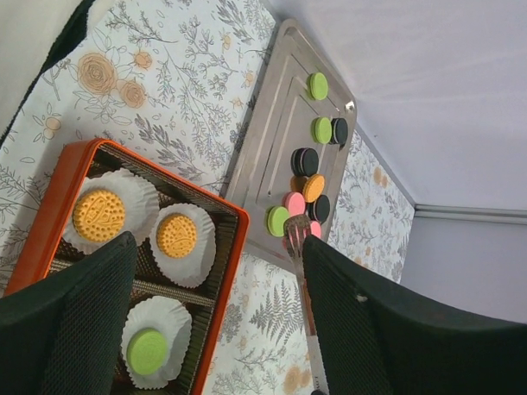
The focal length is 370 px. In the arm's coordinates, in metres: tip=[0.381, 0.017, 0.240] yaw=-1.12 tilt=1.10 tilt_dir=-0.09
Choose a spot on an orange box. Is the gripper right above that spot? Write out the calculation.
Orange box: at (47, 244)
Going straight down, the gripper lands at: (26, 213)
Gap right in the picture ≈ 0.000 m
Gap up in the picture ≈ -0.021 m
Picture right, in the arm's axes = (cos(yaw), sin(yaw)) = (cos(-1.12), sin(-1.12)) = (0.436, -0.900)
Picture up, in the arm's axes = (-sin(yaw), cos(yaw)) = (0.900, 0.436)
Move = gap right · picture right + gap up · picture up = 0.000 · (0.436, -0.900) + (-0.021) · (0.900, 0.436) = (-0.019, -0.009) m
Goal = tip + move = (0.381, 0.017) + (-0.019, -0.009) = (0.362, 0.008) m
Distance to move = √((-0.019)² + (-0.009)²) = 0.021 m
Lined up (within 0.02 m)? 0.021 ≥ 0.02, so no
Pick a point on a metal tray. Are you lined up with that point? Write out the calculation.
Metal tray: at (286, 112)
Going straight down, the gripper lands at: (26, 213)
Gap right in the picture ≈ 0.359 m
Gap up in the picture ≈ 0.141 m
Picture right, in the arm's axes = (cos(yaw), sin(yaw)) = (cos(-1.12), sin(-1.12)) = (0.436, -0.900)
Picture up, in the arm's axes = (-sin(yaw), cos(yaw)) = (0.900, 0.436)
Move = gap right · picture right + gap up · picture up = 0.359 · (0.436, -0.900) + 0.141 · (0.900, 0.436) = (0.283, -0.262) m
Goal = tip + move = (0.381, 0.017) + (0.283, -0.262) = (0.664, -0.245) m
Distance to move = √(0.283² + (-0.262)²) = 0.386 m
Lined up (within 0.02 m)? 0.386 ≥ 0.02, so no
